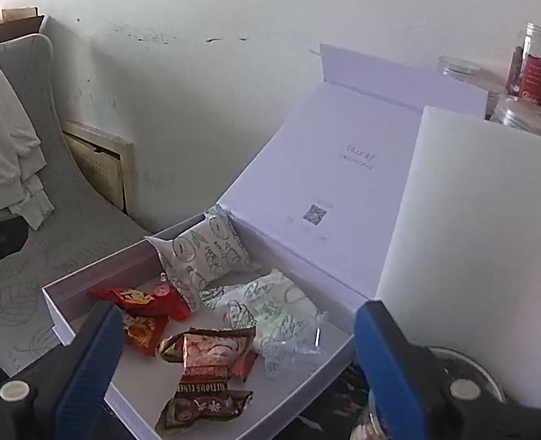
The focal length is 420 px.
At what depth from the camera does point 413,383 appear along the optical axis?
8.3cm

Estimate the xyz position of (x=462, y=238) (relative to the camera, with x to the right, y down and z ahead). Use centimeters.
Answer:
(14.8, 1.6, 29.6)

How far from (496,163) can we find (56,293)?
388mm

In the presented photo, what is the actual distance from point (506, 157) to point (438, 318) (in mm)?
151

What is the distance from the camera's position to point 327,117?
1.630 feet

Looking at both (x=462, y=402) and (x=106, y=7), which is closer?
(x=462, y=402)

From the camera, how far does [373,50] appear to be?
0.560 meters

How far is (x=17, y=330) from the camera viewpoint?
2.210ft

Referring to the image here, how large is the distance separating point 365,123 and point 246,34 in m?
0.313

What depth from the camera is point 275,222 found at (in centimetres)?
44.3

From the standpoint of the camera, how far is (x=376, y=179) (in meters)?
0.432

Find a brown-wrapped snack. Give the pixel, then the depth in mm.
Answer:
(204, 403), 292 mm

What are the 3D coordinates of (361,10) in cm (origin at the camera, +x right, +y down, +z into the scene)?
(13.7, -30.1, 54.0)

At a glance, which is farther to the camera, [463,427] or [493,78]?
[493,78]

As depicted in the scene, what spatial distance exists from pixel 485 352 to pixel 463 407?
324 millimetres

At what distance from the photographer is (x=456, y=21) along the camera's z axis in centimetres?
47.4

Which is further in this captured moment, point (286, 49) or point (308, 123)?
point (286, 49)

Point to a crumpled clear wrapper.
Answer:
[292, 347]

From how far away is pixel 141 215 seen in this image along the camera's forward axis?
1053 mm
